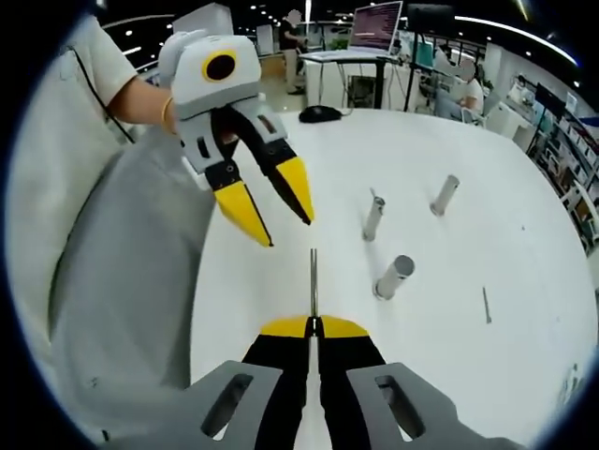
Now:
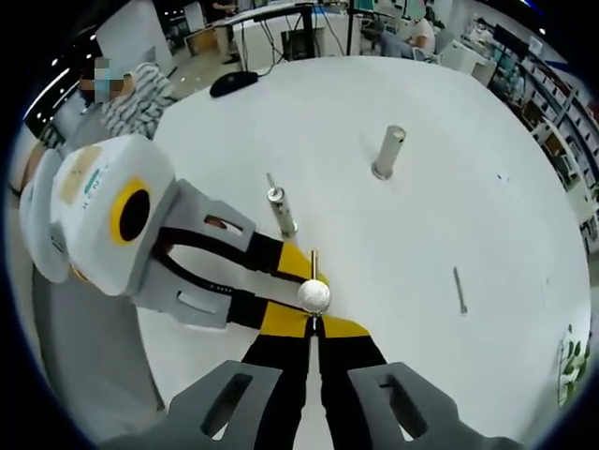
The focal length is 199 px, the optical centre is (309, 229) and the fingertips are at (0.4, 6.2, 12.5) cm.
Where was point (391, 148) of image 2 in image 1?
[448, 191]
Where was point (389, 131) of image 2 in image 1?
[448, 179]
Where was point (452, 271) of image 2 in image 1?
[481, 289]
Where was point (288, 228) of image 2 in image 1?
[372, 232]
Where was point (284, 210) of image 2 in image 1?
[381, 214]
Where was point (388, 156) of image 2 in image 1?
[445, 197]
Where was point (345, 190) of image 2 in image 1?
[411, 218]
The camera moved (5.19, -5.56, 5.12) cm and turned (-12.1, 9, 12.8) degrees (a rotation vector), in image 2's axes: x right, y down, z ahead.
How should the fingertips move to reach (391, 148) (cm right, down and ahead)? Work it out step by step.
Same point in image 1: (448, 191)
Lens distortion: too large to triangulate
Depth by eye ≈ 17.3 cm
Right of the camera ≈ 8.2 cm
Down from the camera ≈ -8.0 cm
Offset = (right, down, depth) - fingertips = (8.2, -8.0, 17.3) - (0.4, 6.2, 12.5) = (7.8, -14.2, 4.8) cm
Is that point where the fingertips would close? no
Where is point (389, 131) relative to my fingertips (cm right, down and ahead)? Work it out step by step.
Same point in image 1: (448, 179)
Lens distortion: too large to triangulate
Depth by eye ≈ 16.2 cm
Right of the camera ≈ 7.7 cm
Down from the camera ≈ -9.3 cm
Offset = (right, down, depth) - fingertips = (7.7, -9.3, 16.2) - (0.4, 6.2, 12.5) = (7.3, -15.5, 3.7) cm
Is that point where the fingertips would close? no
